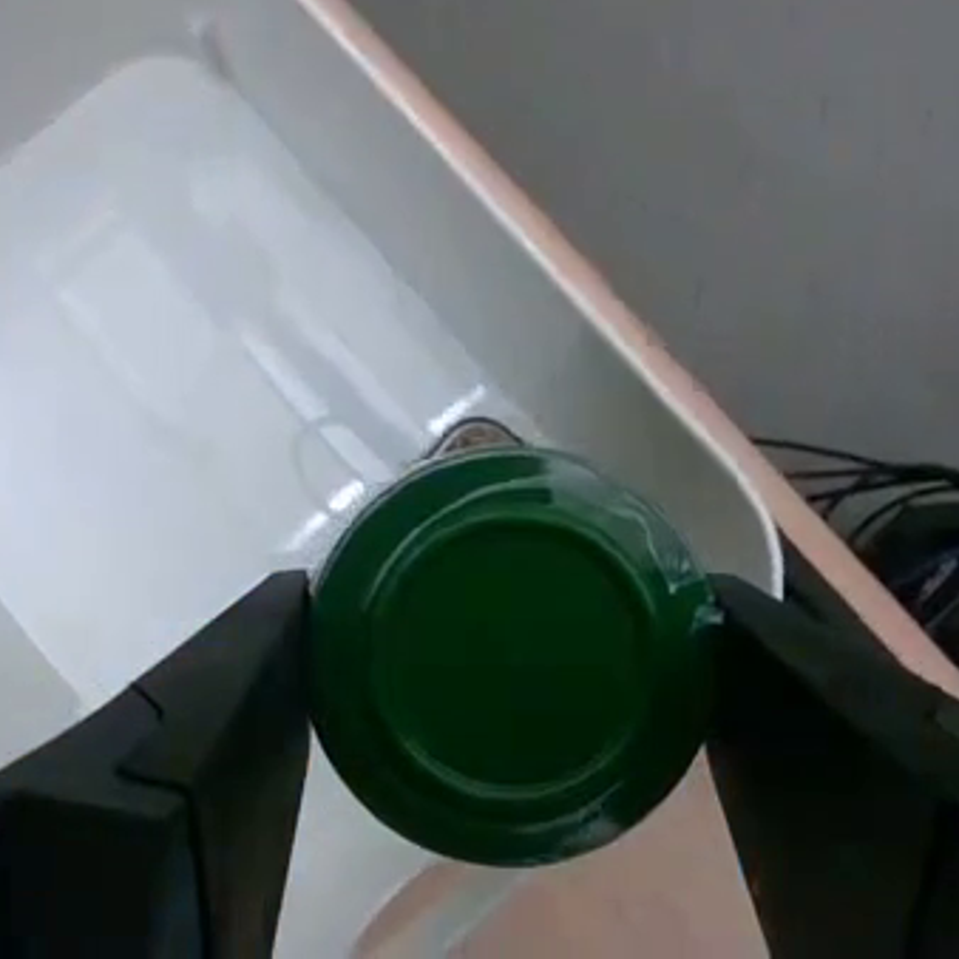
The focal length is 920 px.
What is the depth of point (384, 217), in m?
0.196
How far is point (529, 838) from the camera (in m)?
0.094
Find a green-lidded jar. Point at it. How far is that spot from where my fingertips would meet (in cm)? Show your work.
Where the fingertips would meet: pixel (510, 610), depth ~ 10.9 cm
Green-lidded jar: pixel (512, 591), depth ~ 9.3 cm
Ahead = object depth - fingertip depth = 9.3 - 10.9 = -1.6 cm
Right of the fingertips ~ -0.1 cm
Down from the fingertips ~ -0.5 cm
Total distance = sqrt(ahead**2 + right**2 + down**2) = sqrt((-1.6)**2 + (-0.1)**2 + (-0.5)**2) = 1.7 cm
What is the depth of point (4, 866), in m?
0.041
